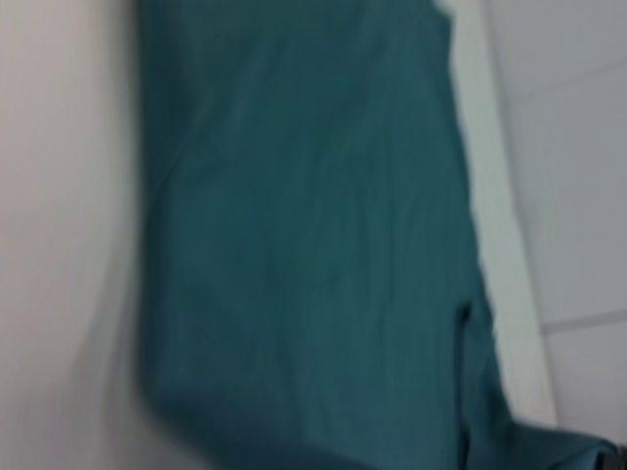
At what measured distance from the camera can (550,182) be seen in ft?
3.07

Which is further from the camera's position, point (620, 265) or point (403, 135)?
point (620, 265)

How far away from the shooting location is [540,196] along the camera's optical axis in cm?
93.8

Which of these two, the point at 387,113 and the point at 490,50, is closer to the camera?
the point at 387,113

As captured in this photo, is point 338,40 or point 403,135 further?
point 403,135

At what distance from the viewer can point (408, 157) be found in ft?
1.67

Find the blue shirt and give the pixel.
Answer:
[313,246]

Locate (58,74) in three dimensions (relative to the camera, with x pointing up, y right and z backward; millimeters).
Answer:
(57, -86, -209)

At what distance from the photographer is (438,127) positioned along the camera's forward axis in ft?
2.00

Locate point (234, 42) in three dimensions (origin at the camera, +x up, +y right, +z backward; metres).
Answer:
(0.100, -0.037, -0.306)

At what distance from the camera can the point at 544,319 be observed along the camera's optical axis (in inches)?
34.79

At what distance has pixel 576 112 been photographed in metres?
0.94

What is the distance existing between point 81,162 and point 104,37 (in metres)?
0.05

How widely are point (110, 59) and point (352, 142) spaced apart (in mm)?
210

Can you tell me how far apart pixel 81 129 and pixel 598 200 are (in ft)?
2.77

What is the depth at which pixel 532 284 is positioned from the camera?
884 mm

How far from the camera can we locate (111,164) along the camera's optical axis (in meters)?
0.22

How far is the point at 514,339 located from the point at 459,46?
395mm
